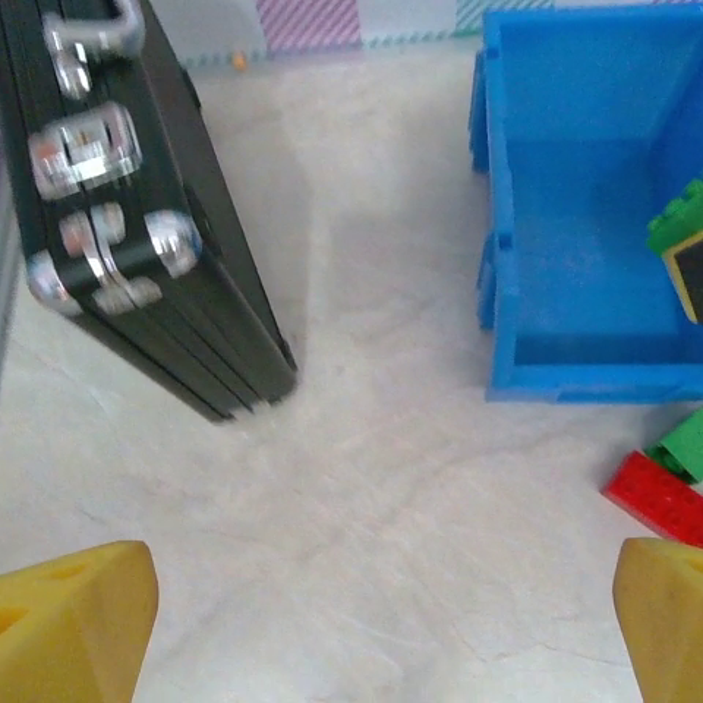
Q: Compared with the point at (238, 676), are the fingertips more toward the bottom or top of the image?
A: The fingertips are closer to the top edge than the point at (238, 676).
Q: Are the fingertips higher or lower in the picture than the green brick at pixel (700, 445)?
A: In the picture, the fingertips appear lower than the green brick at pixel (700, 445).
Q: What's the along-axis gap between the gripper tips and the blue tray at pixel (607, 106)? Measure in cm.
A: Roughly 39.5 centimeters ahead of the tips.
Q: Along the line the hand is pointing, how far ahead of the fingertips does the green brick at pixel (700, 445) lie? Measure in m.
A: About 0.216 meters, forward only.
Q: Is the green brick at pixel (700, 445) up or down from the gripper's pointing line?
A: The gripper should go down.
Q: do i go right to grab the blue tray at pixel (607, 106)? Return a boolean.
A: True
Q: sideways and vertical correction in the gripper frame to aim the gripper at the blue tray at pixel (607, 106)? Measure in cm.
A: It's 17.1 centimeters to the right and 5.1 centimeters up in the gripper's frame.
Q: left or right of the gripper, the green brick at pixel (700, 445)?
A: right
